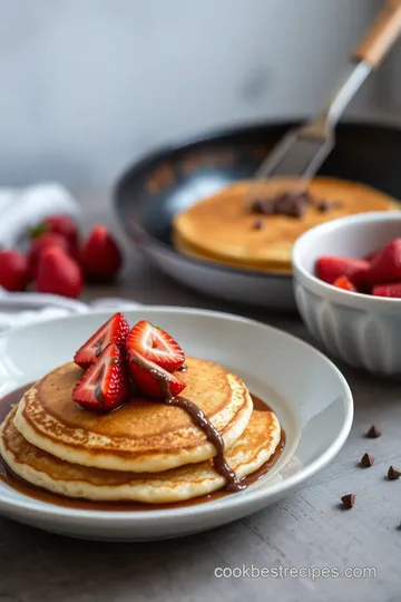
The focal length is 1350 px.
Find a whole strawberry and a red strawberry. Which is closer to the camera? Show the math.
Whole strawberry: at (100, 255), depth ≈ 93.6 cm
Red strawberry: at (104, 381), depth ≈ 67.0 cm
Depths: 67.0 < 93.6
Answer: red strawberry
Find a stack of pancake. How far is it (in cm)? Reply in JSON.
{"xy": [273, 231], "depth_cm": 91.8}
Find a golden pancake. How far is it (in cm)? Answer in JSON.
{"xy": [134, 423], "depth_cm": 66.6}
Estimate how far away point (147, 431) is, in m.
0.66
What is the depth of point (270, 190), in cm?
100.6
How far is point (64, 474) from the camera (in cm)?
65.6
